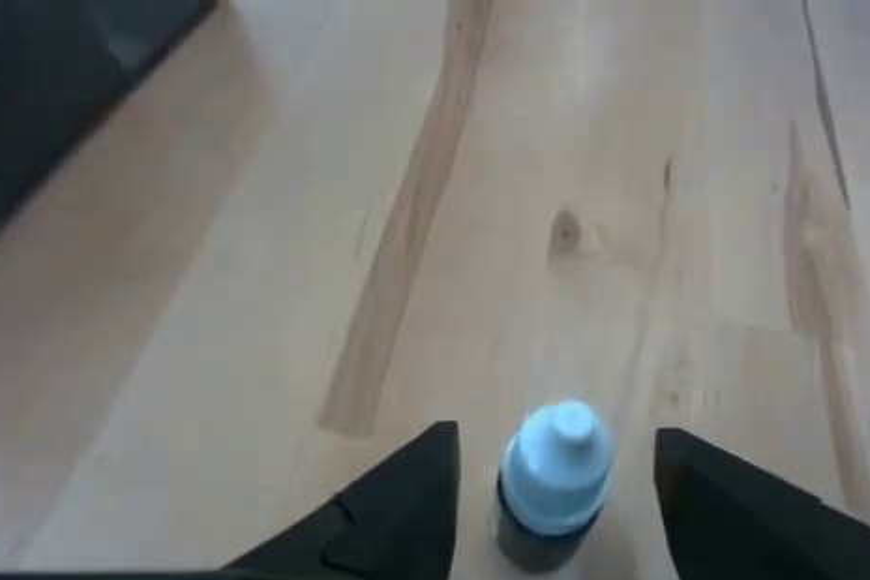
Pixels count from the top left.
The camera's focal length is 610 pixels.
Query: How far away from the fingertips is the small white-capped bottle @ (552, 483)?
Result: 10 mm in a straight line.
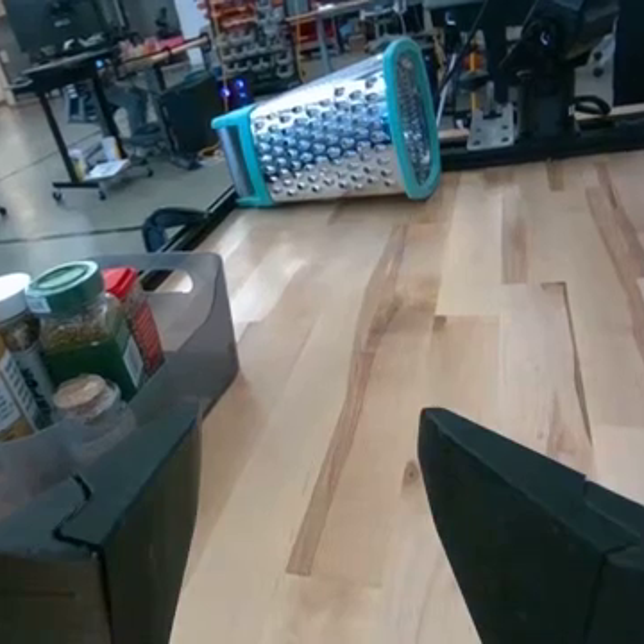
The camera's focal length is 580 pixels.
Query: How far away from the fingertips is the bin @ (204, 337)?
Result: 261 mm in a straight line.
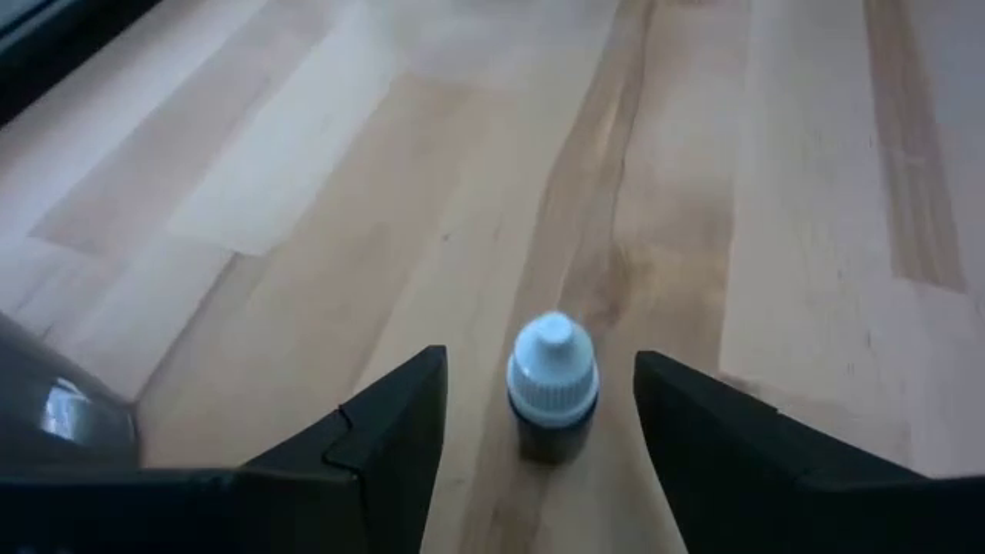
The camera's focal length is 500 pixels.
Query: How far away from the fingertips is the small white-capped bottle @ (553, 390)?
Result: 21 mm in a straight line.
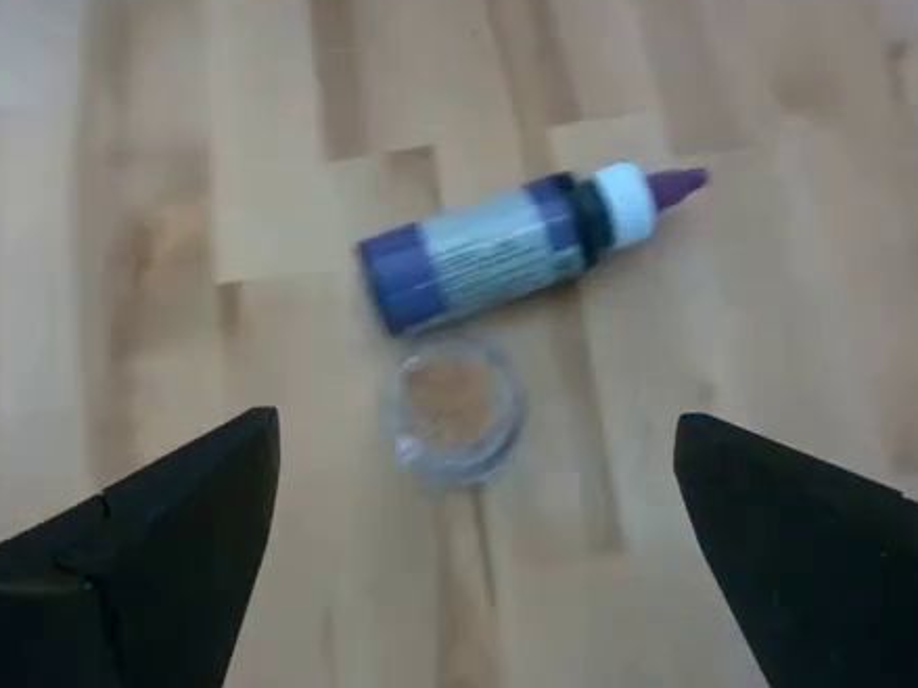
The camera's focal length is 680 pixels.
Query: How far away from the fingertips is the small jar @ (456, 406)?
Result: 67 mm in a straight line.
